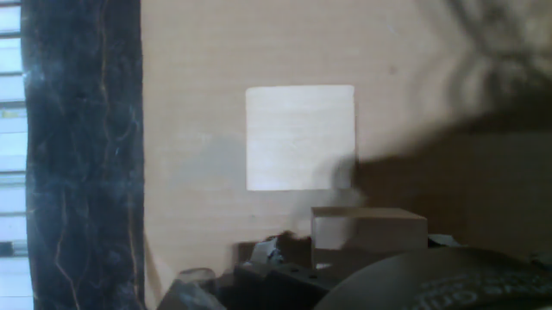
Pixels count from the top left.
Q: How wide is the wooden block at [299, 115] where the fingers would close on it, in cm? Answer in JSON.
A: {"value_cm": 5.0}
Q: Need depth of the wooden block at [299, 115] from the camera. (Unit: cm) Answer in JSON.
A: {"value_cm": 18.0}
